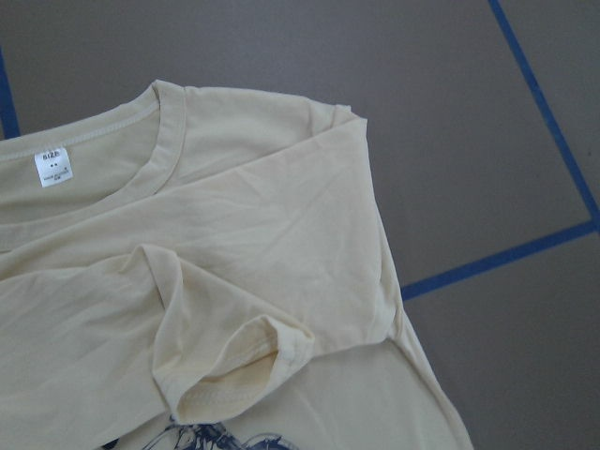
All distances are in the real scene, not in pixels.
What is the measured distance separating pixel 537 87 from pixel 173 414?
373 mm

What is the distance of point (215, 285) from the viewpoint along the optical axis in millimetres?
289

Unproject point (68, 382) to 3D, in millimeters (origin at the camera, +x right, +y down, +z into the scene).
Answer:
(-140, 94, 262)

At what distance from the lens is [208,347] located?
0.279 meters

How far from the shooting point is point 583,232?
1.120 ft

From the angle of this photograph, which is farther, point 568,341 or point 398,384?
point 568,341

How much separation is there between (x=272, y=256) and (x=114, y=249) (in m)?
0.104

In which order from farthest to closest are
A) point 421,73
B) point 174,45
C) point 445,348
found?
point 421,73, point 174,45, point 445,348

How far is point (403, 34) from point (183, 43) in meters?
0.177

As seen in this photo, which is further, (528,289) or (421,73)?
(421,73)

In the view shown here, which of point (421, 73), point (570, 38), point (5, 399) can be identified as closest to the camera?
point (5, 399)

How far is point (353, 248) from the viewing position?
30.7 centimetres

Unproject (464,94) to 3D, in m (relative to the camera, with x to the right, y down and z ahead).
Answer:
(0.133, -0.108, 0.354)

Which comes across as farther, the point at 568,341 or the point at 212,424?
the point at 568,341

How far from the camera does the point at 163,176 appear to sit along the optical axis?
302mm

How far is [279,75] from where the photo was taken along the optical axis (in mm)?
333

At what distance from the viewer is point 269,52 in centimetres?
33.6

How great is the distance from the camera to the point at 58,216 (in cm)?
28.6

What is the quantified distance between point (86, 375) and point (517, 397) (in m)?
0.286

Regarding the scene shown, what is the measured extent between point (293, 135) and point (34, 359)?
0.224 metres

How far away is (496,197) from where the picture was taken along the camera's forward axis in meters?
0.337

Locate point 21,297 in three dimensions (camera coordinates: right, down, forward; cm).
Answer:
(-17.3, 4.4, 27.0)

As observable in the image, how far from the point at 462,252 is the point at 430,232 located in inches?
1.09
